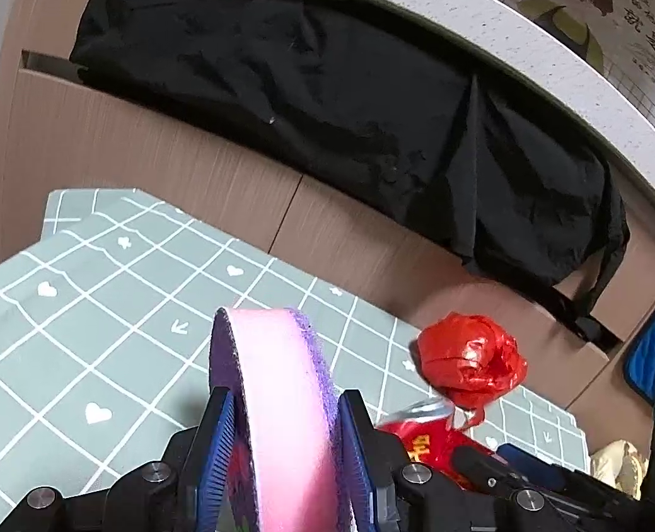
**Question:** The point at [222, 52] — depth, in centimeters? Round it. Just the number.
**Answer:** 32

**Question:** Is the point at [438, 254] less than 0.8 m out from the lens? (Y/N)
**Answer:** Y.

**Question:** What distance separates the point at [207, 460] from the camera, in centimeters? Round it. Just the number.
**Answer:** 8

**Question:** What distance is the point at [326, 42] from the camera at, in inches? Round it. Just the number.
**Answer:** 12

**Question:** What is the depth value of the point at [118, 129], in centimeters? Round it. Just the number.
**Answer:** 38

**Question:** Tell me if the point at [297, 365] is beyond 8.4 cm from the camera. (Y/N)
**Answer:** Y.

